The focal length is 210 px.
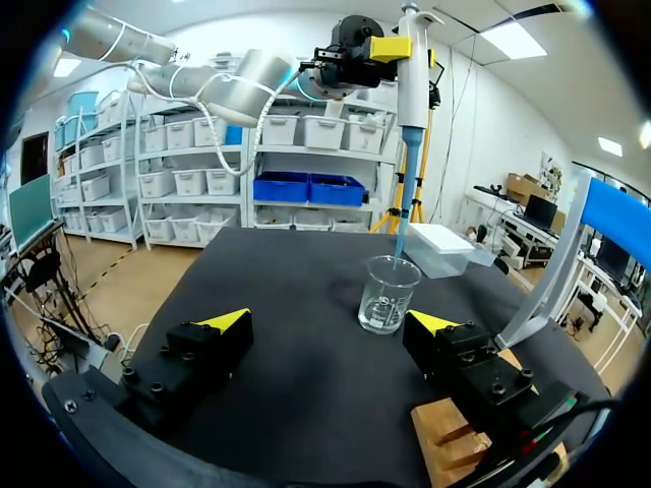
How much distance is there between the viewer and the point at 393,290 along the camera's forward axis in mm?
211

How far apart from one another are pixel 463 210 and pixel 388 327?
2.653 metres

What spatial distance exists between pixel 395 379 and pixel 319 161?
81.45 inches

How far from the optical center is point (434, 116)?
1.897m

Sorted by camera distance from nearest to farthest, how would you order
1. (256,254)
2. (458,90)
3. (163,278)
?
(256,254) → (163,278) → (458,90)

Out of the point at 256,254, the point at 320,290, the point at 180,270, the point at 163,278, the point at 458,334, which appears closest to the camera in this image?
the point at 458,334

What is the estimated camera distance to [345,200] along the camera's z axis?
161.4cm

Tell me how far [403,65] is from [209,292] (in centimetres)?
36.7

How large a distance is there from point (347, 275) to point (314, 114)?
5.973ft

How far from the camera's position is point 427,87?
141 millimetres

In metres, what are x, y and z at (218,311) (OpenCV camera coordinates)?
(-0.147, 0.097, 0.244)

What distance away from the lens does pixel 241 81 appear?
0.278 m

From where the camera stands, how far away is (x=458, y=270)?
377mm

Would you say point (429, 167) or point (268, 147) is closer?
point (268, 147)

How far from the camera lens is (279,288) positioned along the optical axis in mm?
313

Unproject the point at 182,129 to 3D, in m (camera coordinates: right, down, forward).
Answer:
(-1.200, -0.885, 1.278)

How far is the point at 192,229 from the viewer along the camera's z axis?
5.237 ft

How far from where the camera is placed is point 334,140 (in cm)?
143.1

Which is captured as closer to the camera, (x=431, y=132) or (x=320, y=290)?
(x=320, y=290)

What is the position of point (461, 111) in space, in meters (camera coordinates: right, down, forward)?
(1.581, -1.526, 1.886)

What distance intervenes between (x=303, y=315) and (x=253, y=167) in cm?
149.7

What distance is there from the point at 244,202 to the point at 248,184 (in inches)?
6.09

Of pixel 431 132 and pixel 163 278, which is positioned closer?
pixel 163 278
